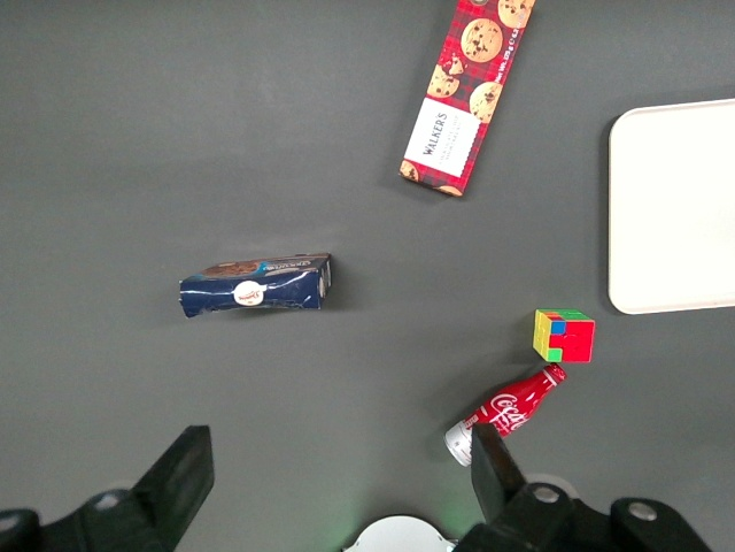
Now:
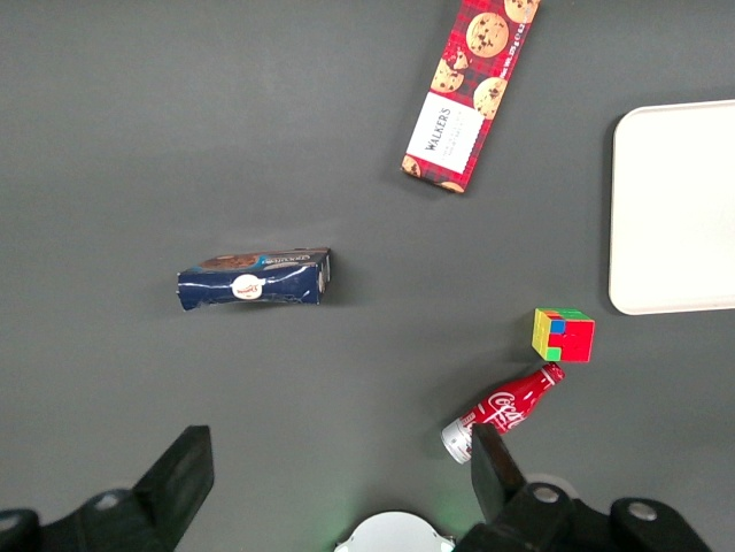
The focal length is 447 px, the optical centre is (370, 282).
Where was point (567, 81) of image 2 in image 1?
[562, 83]
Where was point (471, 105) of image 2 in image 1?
[467, 109]
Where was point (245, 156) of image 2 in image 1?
[244, 164]
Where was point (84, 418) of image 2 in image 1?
[88, 426]
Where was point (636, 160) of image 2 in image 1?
[633, 160]
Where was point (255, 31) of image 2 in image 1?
[253, 41]
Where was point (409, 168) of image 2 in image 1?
[407, 173]
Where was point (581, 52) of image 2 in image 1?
[575, 55]
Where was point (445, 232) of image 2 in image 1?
[444, 236]
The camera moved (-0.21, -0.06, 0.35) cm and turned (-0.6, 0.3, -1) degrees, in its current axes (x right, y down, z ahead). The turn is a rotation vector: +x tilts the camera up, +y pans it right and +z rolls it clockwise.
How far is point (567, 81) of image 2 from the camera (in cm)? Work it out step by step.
Match in image 1: (562, 83)
Lens distortion: small
Without the rotation = (562, 83) rotated by (0.6, -0.3, 1) degrees = (564, 81)
Shift in x = 564 - 567 = -3 px, too small to triangulate
Depth by eye: about 50.0 cm
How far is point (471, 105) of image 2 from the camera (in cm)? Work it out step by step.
Match in image 1: (467, 109)
Lens distortion: small
Without the rotation = (467, 109) rotated by (0.6, -0.3, 1) degrees = (468, 106)
Shift in x = 468 - 471 = -3 px, too small to triangulate
Depth by eye: about 48.7 cm
